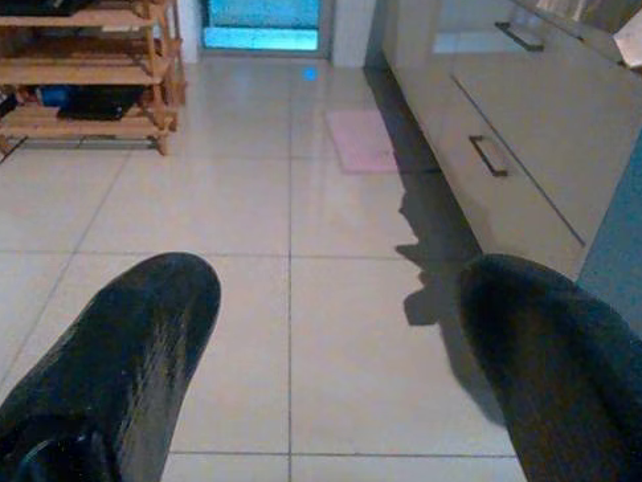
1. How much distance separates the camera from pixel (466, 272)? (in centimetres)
11.3
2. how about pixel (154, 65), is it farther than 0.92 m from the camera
Yes.
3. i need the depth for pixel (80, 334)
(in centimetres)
6.9
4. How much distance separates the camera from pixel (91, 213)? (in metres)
1.337
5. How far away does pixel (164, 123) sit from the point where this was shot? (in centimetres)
158.6
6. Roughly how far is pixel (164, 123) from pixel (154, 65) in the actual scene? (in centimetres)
17.8
